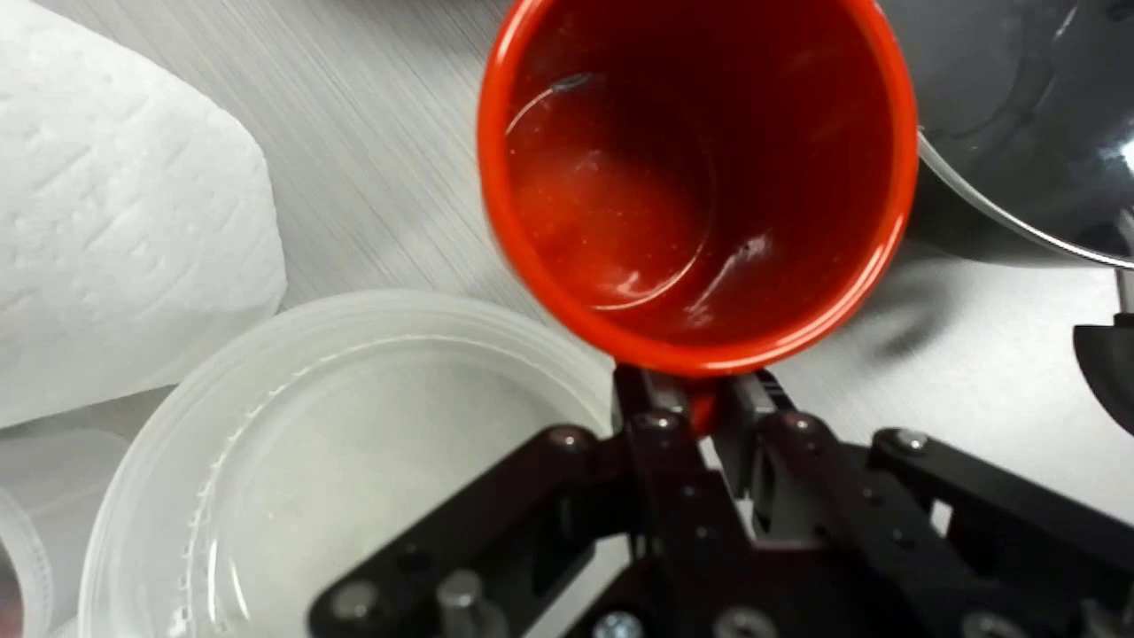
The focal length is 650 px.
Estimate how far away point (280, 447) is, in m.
0.336
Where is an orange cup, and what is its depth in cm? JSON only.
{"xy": [698, 125], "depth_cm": 20.4}
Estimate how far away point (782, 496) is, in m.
0.120
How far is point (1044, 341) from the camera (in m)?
0.346
